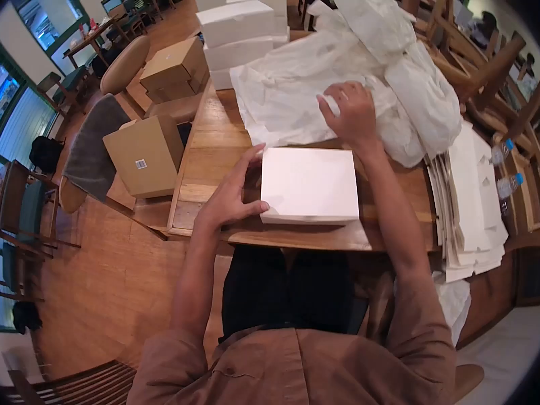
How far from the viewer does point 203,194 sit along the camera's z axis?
42.0 centimetres

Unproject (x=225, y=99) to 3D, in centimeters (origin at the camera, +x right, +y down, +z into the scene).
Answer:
(-11.5, -27.3, 49.7)

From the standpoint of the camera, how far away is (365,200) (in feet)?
1.310

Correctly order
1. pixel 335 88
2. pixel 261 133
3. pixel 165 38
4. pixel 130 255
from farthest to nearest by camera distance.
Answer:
pixel 165 38, pixel 130 255, pixel 261 133, pixel 335 88

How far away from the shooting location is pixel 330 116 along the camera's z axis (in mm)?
348

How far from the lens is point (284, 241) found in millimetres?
384

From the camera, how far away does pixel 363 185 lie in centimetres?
39.9

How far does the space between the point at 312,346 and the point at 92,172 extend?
0.818m

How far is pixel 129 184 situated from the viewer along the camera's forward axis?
665 mm

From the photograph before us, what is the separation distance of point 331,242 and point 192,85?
871 mm

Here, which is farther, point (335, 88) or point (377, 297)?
point (377, 297)

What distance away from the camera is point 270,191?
0.336m

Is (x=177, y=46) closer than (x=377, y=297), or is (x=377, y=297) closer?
(x=377, y=297)

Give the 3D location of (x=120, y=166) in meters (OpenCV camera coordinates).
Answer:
(-0.554, -0.134, 0.618)

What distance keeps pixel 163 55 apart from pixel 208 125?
2.279ft

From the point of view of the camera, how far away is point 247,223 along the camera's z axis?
1.278ft

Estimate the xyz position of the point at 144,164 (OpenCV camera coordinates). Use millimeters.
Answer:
(-419, -127, 599)

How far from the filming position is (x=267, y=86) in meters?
0.425

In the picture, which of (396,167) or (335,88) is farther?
(396,167)

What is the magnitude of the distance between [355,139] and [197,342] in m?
0.467

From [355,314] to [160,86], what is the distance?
1.237 metres

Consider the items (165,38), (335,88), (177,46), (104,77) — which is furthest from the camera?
(165,38)

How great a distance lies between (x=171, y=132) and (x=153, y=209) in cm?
34.3
